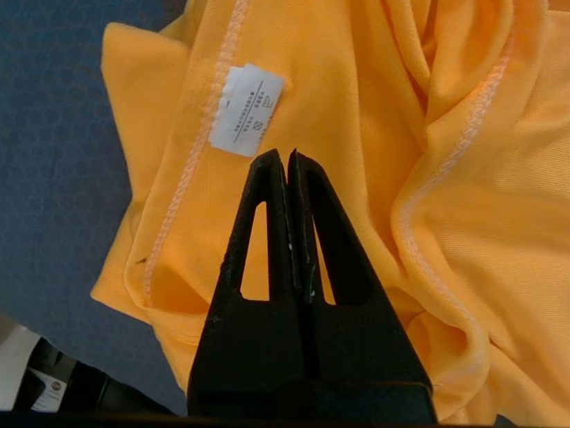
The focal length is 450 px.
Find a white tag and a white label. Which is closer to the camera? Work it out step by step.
White tag: pixel (251, 92), depth ≈ 15.0 cm
White label: pixel (48, 401), depth ≈ 65.3 cm
Comparison: 15.0 < 65.3
Closer to the camera: white tag
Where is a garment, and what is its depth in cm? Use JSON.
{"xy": [472, 49], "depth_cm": 14.5}
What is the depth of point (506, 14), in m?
0.139
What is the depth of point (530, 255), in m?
0.163
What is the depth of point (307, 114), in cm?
15.3
